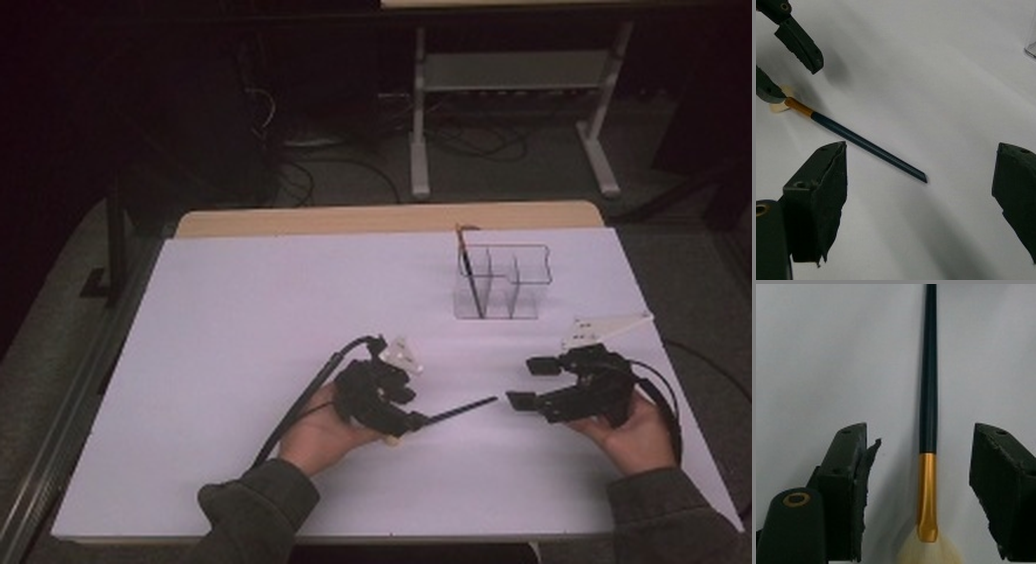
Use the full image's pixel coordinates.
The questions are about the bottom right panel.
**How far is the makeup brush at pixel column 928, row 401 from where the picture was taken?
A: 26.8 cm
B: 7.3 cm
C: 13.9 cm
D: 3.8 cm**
C

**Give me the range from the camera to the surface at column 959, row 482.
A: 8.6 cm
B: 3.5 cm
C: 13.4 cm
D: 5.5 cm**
C

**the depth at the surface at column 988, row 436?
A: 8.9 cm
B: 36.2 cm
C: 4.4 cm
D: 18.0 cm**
A

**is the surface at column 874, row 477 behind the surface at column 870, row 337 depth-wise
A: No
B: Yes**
A

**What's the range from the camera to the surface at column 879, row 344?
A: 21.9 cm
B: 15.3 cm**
B

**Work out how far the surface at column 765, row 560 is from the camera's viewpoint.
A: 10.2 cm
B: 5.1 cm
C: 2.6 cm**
B

